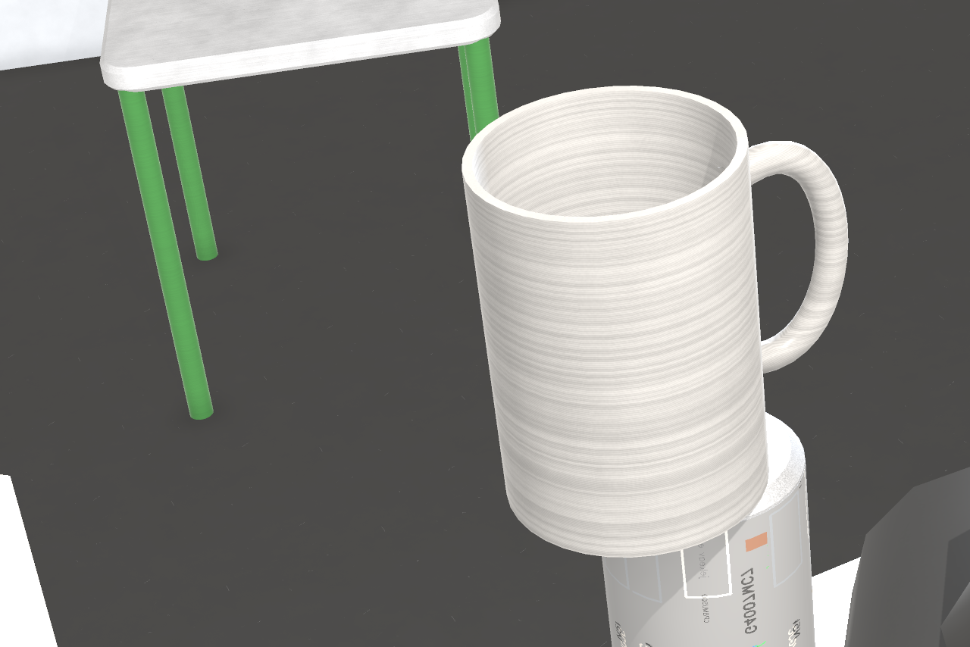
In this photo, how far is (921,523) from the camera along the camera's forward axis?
53.1 cm

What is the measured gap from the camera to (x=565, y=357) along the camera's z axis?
2.101 ft

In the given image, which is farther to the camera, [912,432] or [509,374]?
[912,432]

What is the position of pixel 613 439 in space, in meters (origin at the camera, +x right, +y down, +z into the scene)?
(0.036, 0.033, 0.651)

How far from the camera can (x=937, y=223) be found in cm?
290.4

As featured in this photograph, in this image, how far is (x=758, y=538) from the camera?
2.283ft

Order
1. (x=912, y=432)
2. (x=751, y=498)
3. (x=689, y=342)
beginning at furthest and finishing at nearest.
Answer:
(x=912, y=432), (x=751, y=498), (x=689, y=342)

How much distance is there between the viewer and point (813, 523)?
2413 mm

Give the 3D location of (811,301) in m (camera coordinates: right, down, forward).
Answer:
(0.100, -0.007, 0.703)

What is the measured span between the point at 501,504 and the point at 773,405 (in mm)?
340

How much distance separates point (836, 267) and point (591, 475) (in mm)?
104

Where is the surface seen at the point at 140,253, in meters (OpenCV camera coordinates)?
(-0.461, -0.094, 3.080)

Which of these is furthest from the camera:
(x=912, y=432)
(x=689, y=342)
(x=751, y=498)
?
(x=912, y=432)

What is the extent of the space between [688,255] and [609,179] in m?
0.076

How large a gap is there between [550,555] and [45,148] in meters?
1.303

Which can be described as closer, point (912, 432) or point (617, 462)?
point (617, 462)

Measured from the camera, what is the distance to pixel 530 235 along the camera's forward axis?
623 millimetres

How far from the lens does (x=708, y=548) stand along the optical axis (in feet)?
2.274

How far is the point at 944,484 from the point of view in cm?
53.9

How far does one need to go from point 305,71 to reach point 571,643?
144.5cm

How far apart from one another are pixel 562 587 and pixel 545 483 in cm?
171.6

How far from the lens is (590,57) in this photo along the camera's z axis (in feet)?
11.255
